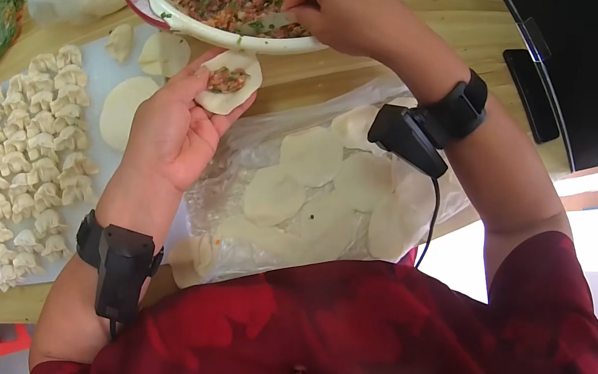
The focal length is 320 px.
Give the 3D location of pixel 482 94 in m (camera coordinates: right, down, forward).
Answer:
(0.146, -0.069, 0.208)

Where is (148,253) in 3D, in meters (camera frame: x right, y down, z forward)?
(-0.100, 0.045, 0.190)

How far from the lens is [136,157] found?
8.31 inches

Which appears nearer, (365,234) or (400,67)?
(400,67)

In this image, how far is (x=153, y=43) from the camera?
33.4 cm

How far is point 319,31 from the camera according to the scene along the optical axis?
0.232 metres

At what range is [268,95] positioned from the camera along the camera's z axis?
0.371m

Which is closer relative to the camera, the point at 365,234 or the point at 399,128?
the point at 399,128

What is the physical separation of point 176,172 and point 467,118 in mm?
231

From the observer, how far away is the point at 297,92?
1.226 ft

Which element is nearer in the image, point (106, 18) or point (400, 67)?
point (400, 67)

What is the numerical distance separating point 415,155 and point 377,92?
118 mm

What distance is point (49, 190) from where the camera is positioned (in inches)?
10.72

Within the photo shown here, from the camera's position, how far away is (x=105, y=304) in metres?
0.183

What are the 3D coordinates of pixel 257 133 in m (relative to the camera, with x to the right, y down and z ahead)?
(-0.045, -0.058, 0.334)

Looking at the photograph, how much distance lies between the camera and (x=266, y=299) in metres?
0.238

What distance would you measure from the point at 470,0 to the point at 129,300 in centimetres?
61.8

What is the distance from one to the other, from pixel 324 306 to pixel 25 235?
1.132 feet

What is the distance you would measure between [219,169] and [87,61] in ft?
0.771

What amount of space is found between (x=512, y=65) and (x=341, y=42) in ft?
1.225

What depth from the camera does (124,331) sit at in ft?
0.684
